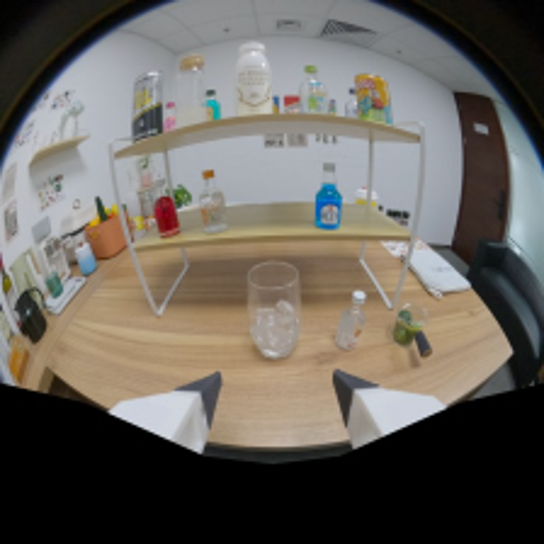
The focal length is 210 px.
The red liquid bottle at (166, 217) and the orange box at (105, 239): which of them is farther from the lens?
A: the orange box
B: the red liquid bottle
A
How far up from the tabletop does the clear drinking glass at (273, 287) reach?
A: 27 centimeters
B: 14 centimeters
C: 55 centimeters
B
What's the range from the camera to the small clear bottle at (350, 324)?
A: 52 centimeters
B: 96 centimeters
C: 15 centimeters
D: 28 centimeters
D
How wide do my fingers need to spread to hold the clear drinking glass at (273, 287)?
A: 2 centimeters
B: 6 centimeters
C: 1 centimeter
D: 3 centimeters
B
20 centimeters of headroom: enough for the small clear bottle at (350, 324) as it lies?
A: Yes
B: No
A
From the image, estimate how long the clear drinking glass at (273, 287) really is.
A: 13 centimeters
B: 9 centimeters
A
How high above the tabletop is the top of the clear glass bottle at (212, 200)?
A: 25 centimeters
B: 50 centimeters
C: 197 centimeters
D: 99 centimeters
A
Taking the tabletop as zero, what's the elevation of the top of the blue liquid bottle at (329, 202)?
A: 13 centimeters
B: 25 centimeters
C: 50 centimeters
B
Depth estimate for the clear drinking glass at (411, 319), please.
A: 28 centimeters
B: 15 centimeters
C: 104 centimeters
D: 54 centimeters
A
